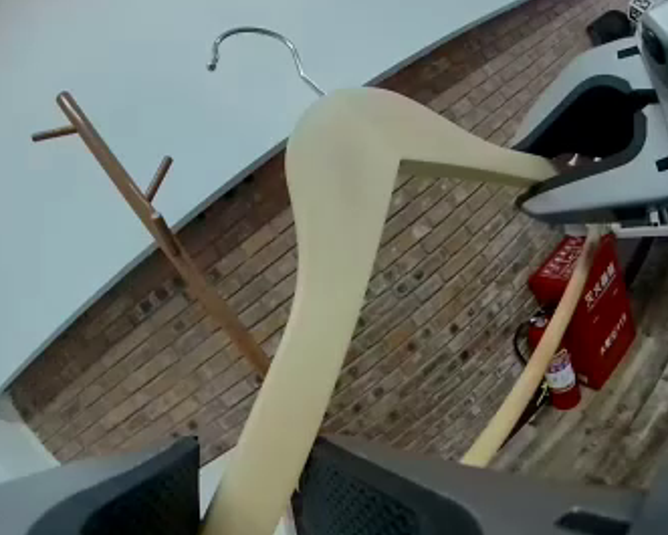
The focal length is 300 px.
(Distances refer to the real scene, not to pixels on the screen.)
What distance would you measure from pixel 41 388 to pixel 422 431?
4.728ft

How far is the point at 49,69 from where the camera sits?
23.36 inches

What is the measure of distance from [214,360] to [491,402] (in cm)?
110.1

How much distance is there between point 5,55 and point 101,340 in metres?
1.084

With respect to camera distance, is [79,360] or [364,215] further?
[79,360]

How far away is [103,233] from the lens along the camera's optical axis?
2.183 ft

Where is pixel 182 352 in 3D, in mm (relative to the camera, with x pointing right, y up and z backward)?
(-468, -269, -850)

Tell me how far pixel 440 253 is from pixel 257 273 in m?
0.624

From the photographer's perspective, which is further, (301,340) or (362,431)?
(362,431)

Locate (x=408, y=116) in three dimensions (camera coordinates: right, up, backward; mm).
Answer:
(37, 70, -140)

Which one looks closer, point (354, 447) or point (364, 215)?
point (354, 447)

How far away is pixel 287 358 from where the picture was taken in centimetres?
9.1

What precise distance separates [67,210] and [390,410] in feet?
4.022

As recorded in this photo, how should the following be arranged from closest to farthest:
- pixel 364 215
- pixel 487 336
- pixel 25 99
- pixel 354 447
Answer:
pixel 354 447 < pixel 364 215 < pixel 25 99 < pixel 487 336

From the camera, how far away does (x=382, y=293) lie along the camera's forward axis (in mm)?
1015

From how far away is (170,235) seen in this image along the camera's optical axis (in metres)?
0.420

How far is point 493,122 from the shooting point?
3.777 ft

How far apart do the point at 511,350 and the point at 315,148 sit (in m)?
1.358

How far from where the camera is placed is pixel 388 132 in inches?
5.15

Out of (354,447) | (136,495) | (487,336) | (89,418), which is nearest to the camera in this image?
(136,495)

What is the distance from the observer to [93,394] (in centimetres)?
76.4

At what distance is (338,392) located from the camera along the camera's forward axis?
979 mm

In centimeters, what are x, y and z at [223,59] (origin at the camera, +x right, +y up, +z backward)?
(-27.8, 60.5, -74.8)
